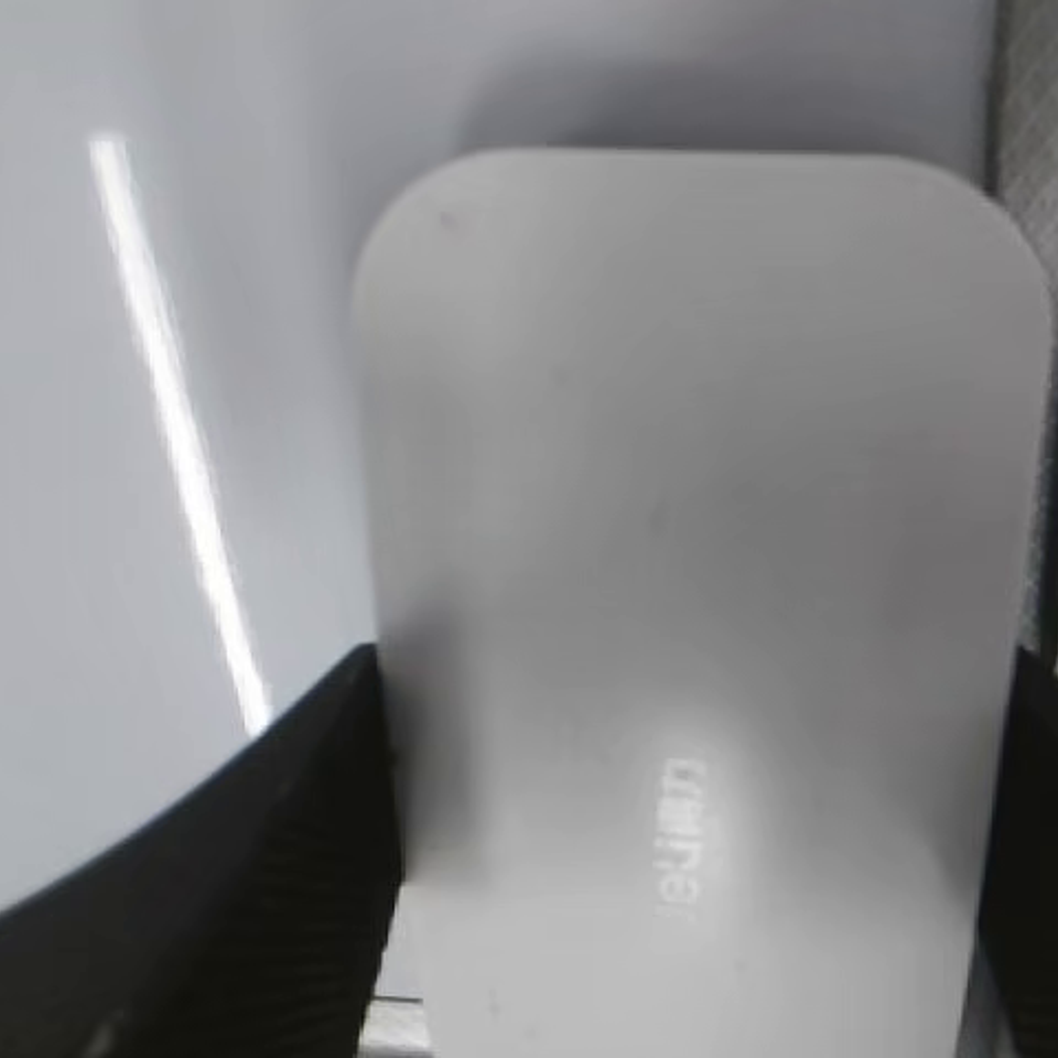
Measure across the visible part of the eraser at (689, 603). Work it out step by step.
Actual size ≈ 6.0 cm
Edges: (380, 603), (1021, 603)
Size in the image = 1021 - 380 = 641 px
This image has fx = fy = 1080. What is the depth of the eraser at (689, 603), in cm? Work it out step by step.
Depth = focal length · actual size / size in the image = 1080 · 6.0 / 641 = 10.1 cm
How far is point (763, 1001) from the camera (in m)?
0.12
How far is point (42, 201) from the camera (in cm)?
12.6
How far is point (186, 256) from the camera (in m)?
0.13
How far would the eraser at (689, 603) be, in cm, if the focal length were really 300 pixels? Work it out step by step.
Depth = focal length · actual size / size in the image = 300 · 6.0 / 641 = 2.8 cm
